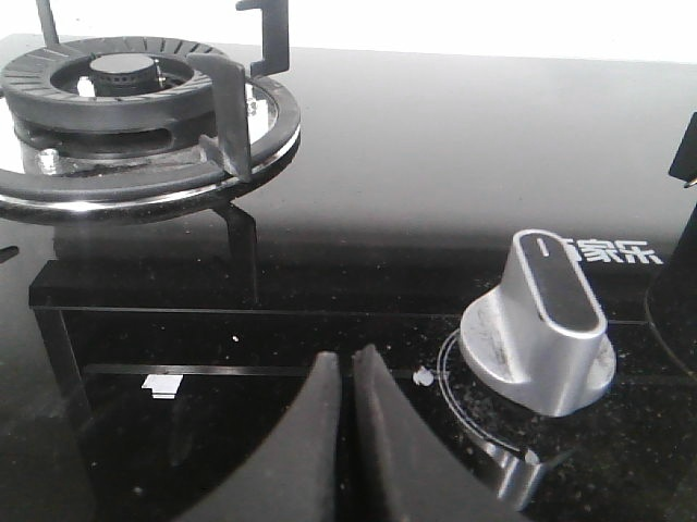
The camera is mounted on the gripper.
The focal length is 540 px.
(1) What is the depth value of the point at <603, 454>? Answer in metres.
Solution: 0.152 m.
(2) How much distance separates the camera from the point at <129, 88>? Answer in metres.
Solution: 0.293 m.
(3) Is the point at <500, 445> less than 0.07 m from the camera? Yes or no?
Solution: No.
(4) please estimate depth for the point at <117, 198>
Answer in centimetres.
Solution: 24.2 cm.
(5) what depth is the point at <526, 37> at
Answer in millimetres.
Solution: 567 mm.
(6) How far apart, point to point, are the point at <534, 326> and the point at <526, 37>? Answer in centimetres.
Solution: 50.5 cm.
